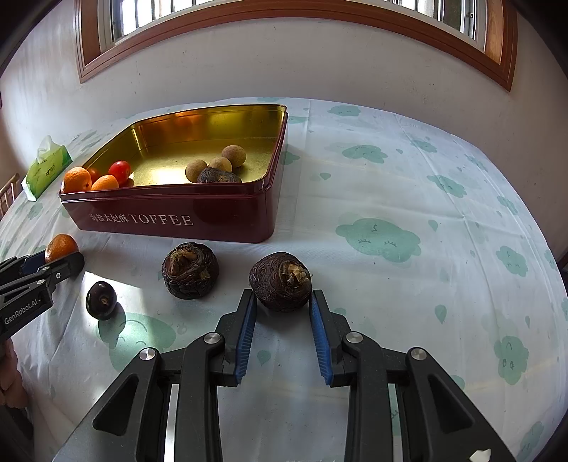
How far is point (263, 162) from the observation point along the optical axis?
0.748 feet

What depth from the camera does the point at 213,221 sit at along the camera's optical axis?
143 millimetres

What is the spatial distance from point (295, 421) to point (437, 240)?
0.177 metres

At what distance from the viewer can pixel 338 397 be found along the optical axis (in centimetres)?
9.1

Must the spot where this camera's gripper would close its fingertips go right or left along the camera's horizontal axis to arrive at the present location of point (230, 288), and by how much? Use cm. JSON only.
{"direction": "left", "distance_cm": 3.4}

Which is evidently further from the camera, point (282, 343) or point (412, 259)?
point (412, 259)

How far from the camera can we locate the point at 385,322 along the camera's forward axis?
118mm

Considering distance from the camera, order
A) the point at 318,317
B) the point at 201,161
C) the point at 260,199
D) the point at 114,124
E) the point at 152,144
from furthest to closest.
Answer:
the point at 114,124
the point at 152,144
the point at 201,161
the point at 260,199
the point at 318,317

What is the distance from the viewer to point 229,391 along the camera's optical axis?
0.308 ft

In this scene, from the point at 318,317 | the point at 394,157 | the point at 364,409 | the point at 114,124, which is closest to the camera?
the point at 364,409

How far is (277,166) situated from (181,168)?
14.1 centimetres

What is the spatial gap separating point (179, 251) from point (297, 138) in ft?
0.733

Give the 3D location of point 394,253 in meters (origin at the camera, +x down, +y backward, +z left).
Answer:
(0.009, -0.151, -0.084)

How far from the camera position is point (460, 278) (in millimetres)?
134

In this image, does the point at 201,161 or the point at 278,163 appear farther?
the point at 201,161

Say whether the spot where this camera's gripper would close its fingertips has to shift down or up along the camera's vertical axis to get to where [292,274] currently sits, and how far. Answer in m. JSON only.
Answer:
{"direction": "up", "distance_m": 0.020}

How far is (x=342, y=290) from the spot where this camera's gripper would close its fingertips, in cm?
3.7

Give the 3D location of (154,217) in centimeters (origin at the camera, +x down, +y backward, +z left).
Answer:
(-1.8, -14.4, 9.7)

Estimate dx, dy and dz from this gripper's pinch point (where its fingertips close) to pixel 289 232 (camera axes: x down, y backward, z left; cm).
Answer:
(-4.3, -3.4, -0.4)

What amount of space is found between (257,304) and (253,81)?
0.585 m

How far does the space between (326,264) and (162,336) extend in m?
0.117

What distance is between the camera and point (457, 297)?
0.124 meters

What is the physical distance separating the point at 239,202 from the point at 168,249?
0.074 metres

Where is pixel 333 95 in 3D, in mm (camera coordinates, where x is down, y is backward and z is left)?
(-382, -472, -132)

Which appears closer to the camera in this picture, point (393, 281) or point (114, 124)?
point (393, 281)

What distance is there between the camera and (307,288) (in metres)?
0.112

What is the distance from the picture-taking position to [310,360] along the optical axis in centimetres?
10.6
